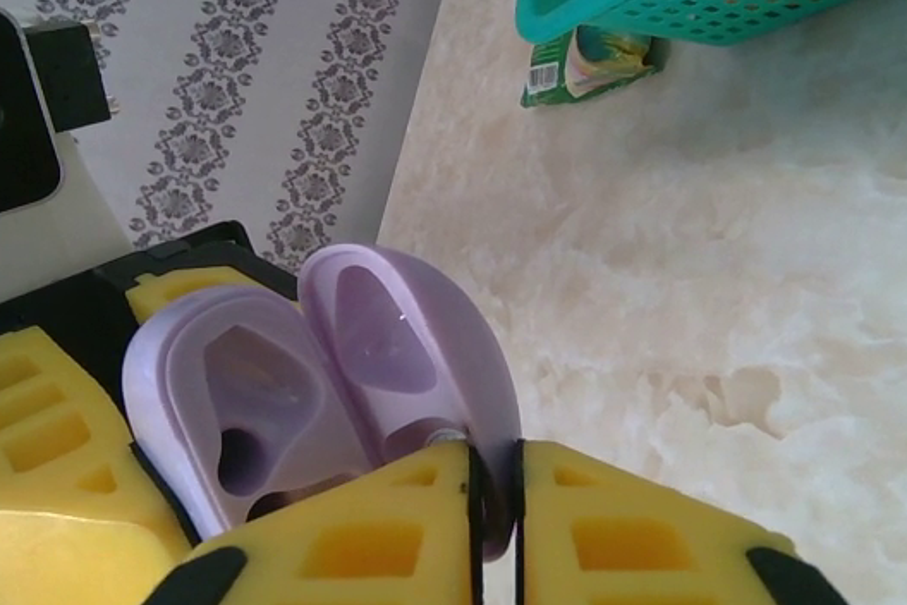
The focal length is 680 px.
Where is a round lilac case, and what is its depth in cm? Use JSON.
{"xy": [261, 401], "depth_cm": 9.4}
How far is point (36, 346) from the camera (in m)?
0.118
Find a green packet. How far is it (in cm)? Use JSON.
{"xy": [586, 62], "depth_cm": 42.3}
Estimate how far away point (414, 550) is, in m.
0.069
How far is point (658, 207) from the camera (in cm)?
36.4
